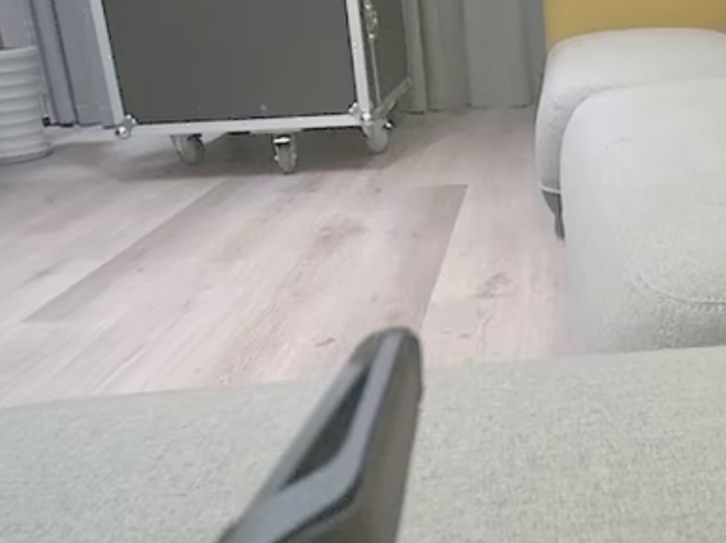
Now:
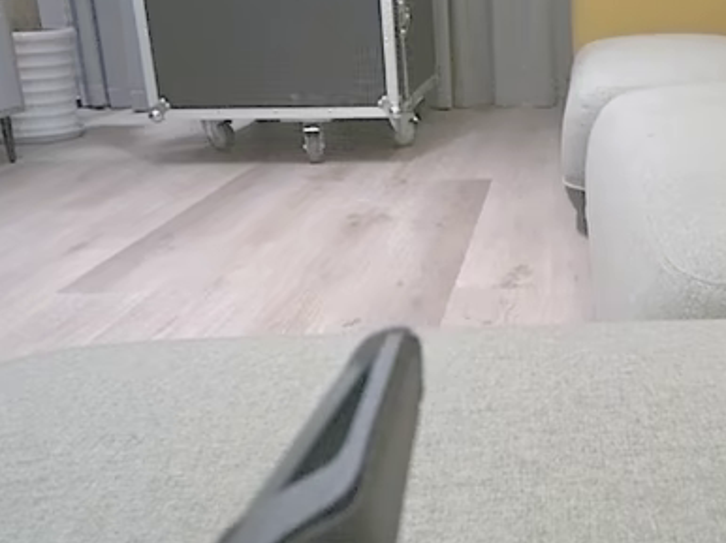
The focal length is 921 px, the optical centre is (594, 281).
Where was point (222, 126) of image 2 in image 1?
[192, 140]
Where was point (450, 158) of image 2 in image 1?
[425, 164]
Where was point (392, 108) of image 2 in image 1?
[363, 115]
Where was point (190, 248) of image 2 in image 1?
[159, 270]
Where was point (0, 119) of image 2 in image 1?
out of view
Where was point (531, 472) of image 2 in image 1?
out of view
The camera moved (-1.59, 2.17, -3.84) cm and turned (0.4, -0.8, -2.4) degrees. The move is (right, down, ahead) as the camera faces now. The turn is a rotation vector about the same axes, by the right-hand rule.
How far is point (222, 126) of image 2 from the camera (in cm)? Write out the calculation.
Match in image 1: (192, 140)
Lens distortion: small
Without the rotation = (192, 140) rotated by (-0.4, 0.8, 2.4) degrees = (214, 131)
Disparity in x = 214 - 222 = -8 px, too small to triangulate
Depth by eye ~ 299.1 cm
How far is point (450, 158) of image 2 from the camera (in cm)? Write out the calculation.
Match in image 1: (425, 164)
Lens distortion: small
Without the rotation = (425, 164) rotated by (-0.4, 0.8, 2.4) degrees = (443, 164)
Disparity in x = 443 - 450 = -7 px, too small to triangulate
Depth by eye ~ 276.1 cm
